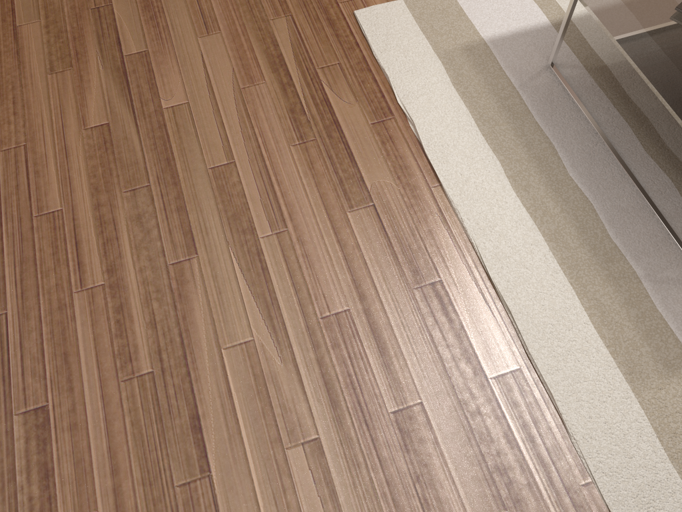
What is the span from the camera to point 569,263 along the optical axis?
1.57 m

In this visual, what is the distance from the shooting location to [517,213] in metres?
1.65

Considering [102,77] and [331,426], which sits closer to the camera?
[331,426]

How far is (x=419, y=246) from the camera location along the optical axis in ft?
5.31

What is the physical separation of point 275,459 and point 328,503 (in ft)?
0.50

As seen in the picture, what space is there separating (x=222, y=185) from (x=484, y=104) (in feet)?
2.79

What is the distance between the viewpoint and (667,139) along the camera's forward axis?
5.78 feet

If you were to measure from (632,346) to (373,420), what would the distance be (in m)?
0.66

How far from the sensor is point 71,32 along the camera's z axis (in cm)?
209

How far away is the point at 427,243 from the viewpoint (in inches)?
63.9

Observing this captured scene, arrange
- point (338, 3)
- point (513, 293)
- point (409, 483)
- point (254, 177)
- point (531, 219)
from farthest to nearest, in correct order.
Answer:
point (338, 3) > point (254, 177) > point (531, 219) > point (513, 293) > point (409, 483)

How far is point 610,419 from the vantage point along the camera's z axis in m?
1.37

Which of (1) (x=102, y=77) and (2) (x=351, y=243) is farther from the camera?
(1) (x=102, y=77)

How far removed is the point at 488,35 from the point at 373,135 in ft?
1.90

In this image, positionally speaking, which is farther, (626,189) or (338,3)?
(338,3)

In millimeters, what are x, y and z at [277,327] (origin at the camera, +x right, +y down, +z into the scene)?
(-163, 184, 1514)

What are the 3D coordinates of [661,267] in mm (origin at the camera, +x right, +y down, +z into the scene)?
(844, 31, 1557)

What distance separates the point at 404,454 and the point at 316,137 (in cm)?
97

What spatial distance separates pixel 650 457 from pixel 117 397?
4.10 feet

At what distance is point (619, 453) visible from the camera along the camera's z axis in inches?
52.5

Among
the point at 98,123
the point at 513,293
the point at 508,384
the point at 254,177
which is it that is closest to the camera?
the point at 508,384

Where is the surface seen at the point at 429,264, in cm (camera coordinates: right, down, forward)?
(24, 2, 159)

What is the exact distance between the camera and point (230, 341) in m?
1.50
